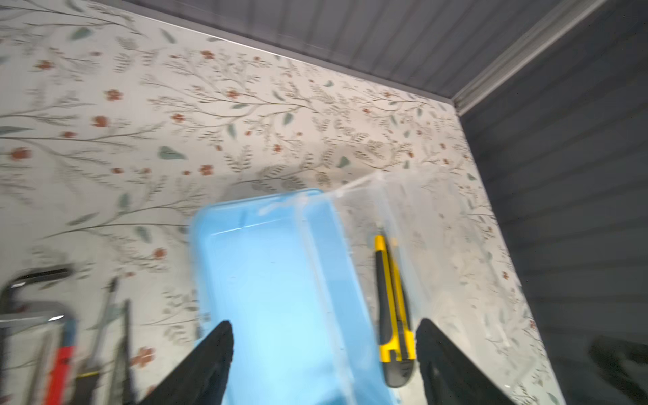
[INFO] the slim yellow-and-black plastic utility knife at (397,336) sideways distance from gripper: right 0.08 meters
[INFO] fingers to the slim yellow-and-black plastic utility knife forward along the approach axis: 0.09 meters
